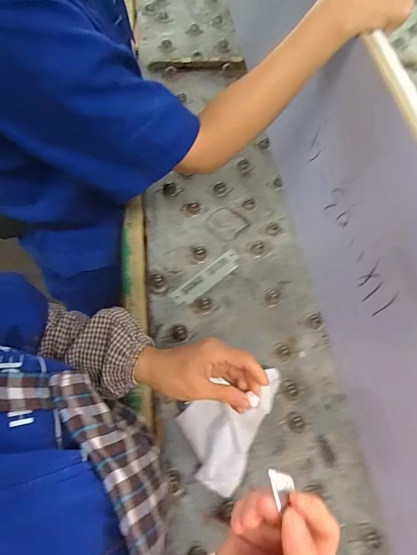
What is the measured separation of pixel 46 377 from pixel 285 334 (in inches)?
15.83

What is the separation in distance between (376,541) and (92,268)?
619mm

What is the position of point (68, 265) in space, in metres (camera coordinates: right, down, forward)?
(-0.269, -0.023, 0.692)

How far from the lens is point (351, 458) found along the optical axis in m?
0.52

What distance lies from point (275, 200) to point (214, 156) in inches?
11.23

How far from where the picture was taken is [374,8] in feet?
1.29

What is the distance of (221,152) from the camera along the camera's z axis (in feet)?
1.54

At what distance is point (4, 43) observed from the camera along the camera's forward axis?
0.30m

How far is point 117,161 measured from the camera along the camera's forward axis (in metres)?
0.42

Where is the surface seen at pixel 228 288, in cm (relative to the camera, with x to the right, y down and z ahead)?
(3.5, 1.9, 63.3)

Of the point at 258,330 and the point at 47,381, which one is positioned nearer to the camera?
the point at 47,381

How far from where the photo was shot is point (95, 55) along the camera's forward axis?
1.104ft

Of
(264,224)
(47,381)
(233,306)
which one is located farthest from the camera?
(264,224)

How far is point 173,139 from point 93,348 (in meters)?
0.26

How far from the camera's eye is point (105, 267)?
706 millimetres

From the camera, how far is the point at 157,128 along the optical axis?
0.41m

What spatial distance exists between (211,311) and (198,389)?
0.807ft

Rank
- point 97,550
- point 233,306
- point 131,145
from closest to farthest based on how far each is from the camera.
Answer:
point 97,550 < point 131,145 < point 233,306

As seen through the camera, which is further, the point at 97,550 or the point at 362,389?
the point at 362,389

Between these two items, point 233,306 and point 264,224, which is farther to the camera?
point 264,224

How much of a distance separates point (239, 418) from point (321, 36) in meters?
0.48

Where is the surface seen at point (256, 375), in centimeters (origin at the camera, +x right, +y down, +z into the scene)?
(4.9, 10.1, 36.8)

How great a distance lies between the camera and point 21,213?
0.57 meters
